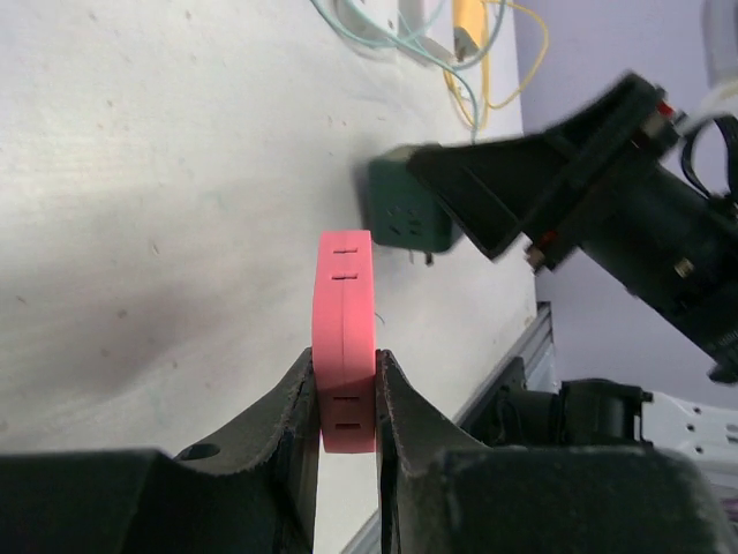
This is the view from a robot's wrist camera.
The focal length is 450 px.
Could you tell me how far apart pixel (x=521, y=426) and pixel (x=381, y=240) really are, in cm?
29.2

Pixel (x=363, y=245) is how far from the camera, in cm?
14.0

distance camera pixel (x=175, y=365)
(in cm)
19.1

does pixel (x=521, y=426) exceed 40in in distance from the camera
no

